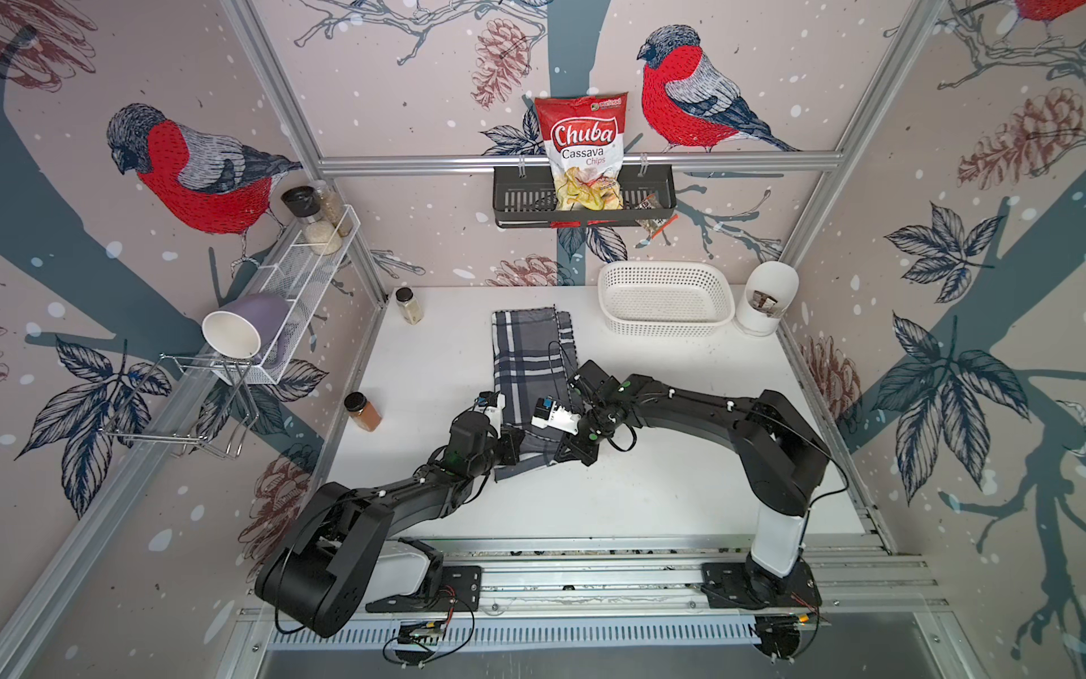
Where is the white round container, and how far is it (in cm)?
(768, 289), 106.8 cm
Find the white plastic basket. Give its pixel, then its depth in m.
(635, 299), 1.210 m
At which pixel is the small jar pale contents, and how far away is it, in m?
(411, 312), 1.130 m
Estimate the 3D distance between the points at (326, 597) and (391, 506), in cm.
10.5
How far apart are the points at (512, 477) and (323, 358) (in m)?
0.55
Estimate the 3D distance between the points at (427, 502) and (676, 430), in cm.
37.7
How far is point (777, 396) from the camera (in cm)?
52.4
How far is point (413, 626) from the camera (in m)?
0.73
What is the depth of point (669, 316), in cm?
116.7
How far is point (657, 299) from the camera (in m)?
1.21
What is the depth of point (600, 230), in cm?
114.6
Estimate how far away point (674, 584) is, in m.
0.76
